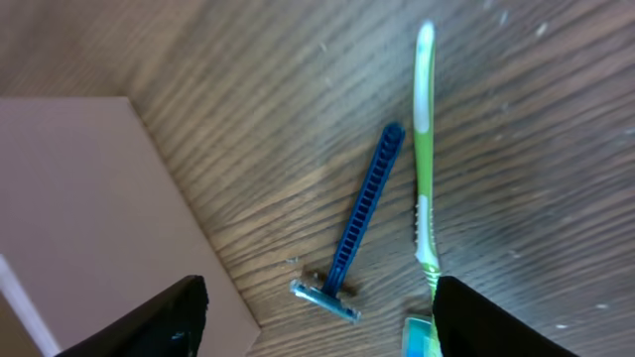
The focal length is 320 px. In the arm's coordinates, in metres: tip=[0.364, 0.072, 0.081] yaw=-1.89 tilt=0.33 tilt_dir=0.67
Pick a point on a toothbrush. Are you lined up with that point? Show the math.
Toothbrush: at (427, 256)
Where the gripper would land: (359, 201)
Error right in the image ≈ 0.039 m
Error up in the image ≈ -0.027 m
Image right, in the arm's axes = (cos(yaw), sin(yaw)) = (cos(-1.89), sin(-1.89)) = (-0.314, -0.949)
Image up, in the arm's axes = (-sin(yaw), cos(yaw)) = (0.949, -0.314)
Move = error right * image right + error up * image up = 0.039 * (-0.314, -0.949) + (-0.027) * (0.949, -0.314) = (-0.038, -0.029) m
New position = tip + move = (0.364, 0.072) + (-0.038, -0.029) = (0.326, 0.043) m
Distance to move = sqrt((-0.038)^2 + (-0.029)^2) = 0.048 m
Lined up (within 0.02 m)? 0.048 >= 0.02, so no
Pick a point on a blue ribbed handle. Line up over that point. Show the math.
Blue ribbed handle: at (387, 152)
Where the gripper would land: (359, 201)
Error right in the image ≈ 0.014 m
Error up in the image ≈ 0.029 m
Image right, in the arm's axes = (cos(yaw), sin(yaw)) = (cos(-1.89), sin(-1.89)) = (-0.314, -0.949)
Image up, in the arm's axes = (-sin(yaw), cos(yaw)) = (0.949, -0.314)
Move = error right * image right + error up * image up = 0.014 * (-0.314, -0.949) + 0.029 * (0.949, -0.314) = (0.023, -0.022) m
New position = tip + move = (0.364, 0.072) + (0.023, -0.022) = (0.387, 0.050) m
Distance to move = sqrt(0.023^2 + (-0.022)^2) = 0.032 m
Lined up before moving (within 0.02 m)? 0.032 >= 0.02, so no
